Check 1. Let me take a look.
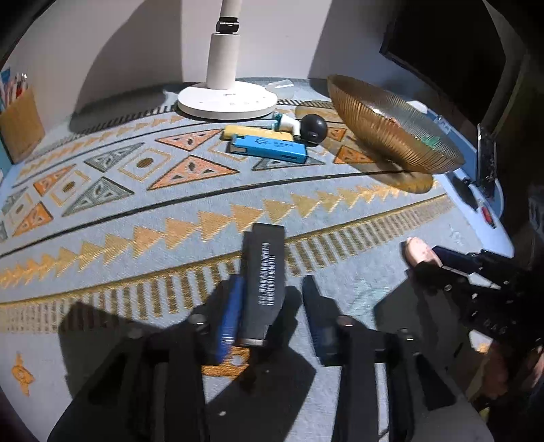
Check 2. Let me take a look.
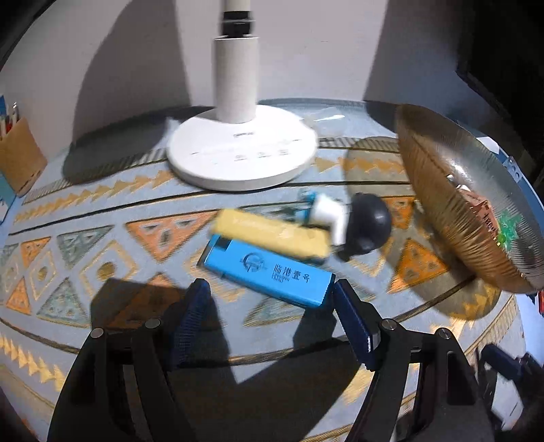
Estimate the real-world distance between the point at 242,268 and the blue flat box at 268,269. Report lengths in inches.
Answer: Estimated: 0.6 inches.
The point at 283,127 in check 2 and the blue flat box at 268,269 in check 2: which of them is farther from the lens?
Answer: The point at 283,127 in check 2 is deeper.
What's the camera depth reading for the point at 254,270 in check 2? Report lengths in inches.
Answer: I'd say 4.7 inches.
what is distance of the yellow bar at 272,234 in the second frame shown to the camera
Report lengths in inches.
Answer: Estimated at 5.3 inches.
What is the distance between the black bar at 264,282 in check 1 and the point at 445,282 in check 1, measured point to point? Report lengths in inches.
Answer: 5.6 inches or so.
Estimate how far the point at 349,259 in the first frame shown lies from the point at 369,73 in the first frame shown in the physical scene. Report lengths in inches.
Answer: That's roughly 21.2 inches.
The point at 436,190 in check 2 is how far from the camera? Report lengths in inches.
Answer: Its depth is about 4.3 inches.
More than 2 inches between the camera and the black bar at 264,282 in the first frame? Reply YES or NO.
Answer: YES
